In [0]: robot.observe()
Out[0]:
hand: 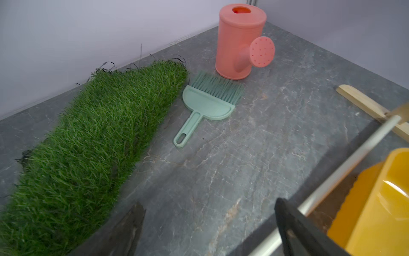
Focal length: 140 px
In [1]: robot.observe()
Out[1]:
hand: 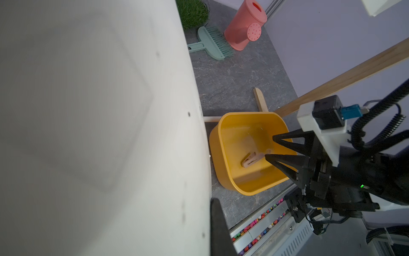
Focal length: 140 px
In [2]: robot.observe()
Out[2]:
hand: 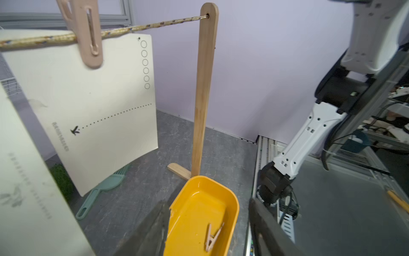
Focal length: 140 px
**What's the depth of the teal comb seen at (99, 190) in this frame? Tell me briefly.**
Close to 44.1 cm.

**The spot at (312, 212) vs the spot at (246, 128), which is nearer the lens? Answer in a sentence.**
The nearer one is the spot at (312, 212).

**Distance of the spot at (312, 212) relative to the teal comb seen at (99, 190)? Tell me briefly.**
Best guess: 68.2 cm.

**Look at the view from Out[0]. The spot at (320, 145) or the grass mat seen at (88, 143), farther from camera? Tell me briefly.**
The spot at (320, 145), by depth.

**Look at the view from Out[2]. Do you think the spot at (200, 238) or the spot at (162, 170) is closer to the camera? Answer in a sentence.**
The spot at (200, 238) is in front.

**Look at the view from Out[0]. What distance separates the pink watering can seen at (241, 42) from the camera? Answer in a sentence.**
I'd say 28.2 cm.

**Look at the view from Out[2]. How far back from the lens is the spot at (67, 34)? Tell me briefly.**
Close to 10.0 cm.

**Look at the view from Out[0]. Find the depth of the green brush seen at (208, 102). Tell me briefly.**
31.1 cm from the camera.

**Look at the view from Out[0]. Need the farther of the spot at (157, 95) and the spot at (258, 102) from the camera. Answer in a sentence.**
The spot at (258, 102) is more distant.

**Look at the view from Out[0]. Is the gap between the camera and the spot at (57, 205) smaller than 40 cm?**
Yes

